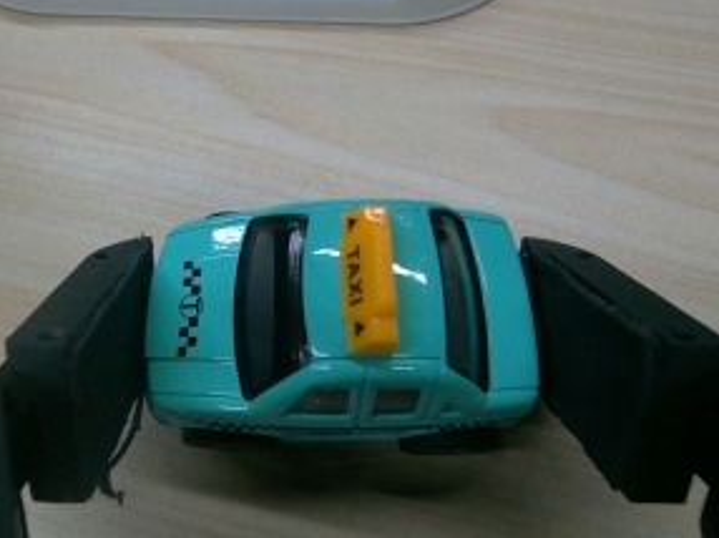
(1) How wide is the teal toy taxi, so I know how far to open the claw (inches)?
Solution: 1.5 inches
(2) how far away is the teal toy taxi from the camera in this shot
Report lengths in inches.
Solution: 2.9 inches
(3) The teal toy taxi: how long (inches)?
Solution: 2.3 inches
